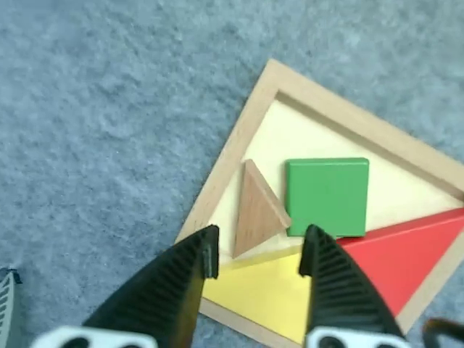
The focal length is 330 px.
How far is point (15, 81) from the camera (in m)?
0.149
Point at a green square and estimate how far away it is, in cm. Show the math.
Location: (326, 196)
Endpoints: (286, 197), (366, 197)
Span in pixels = 366 − 286 = 80 px
Real span ≈ 3.5 cm
Depth = focal length × real span / span in pixels = 330 × 3.5 / 80 = 14.4 cm
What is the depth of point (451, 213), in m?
0.147
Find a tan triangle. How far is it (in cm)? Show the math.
Location: (263, 217)
Endpoints: (239, 208), (287, 214)
Span in pixels = √((287 − 239)² + (214 − 208)²) = 48 px
Real span ≈ 2.2 cm
Depth = focal length × real span / span in pixels = 330 × 2.2 / 48 = 15.1 cm
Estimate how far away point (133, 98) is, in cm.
14.8
